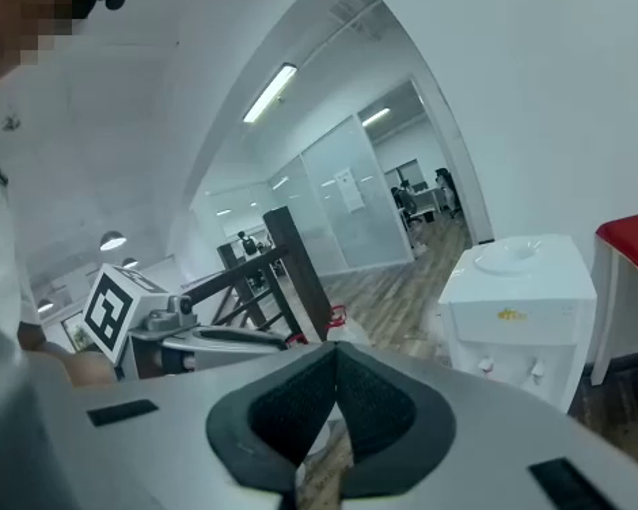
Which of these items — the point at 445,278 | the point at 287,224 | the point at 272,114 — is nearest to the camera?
the point at 287,224

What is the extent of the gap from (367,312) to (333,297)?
887mm

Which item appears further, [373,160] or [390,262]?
[390,262]

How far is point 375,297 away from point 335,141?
7.939 feet

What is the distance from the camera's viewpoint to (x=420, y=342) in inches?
53.22

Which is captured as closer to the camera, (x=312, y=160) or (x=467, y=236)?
(x=467, y=236)

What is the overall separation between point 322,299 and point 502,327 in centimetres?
137.0

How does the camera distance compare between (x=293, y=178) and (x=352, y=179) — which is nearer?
(x=352, y=179)

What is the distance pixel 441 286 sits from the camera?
6.204ft

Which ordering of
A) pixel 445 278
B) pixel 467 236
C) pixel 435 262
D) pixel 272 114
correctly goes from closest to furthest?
pixel 445 278, pixel 435 262, pixel 467 236, pixel 272 114

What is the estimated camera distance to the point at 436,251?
2810 millimetres

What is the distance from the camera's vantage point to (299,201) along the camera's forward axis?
154.47 inches

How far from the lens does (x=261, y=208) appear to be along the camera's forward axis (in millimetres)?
4448

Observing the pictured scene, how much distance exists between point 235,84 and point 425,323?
90.21 inches

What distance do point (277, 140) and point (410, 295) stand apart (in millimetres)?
3508

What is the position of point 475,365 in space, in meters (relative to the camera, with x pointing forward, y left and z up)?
(0.383, -0.372, -0.275)

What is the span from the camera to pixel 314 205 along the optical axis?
372.2cm

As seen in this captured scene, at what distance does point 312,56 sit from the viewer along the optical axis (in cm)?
193.4

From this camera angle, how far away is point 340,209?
3.409 meters

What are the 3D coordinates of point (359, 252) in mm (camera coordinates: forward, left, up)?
(3519, -698, 32)

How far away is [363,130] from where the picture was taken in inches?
103.66

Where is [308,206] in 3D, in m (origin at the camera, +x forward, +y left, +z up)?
(3.829, 0.199, 0.915)

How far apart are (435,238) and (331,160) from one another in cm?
234.0
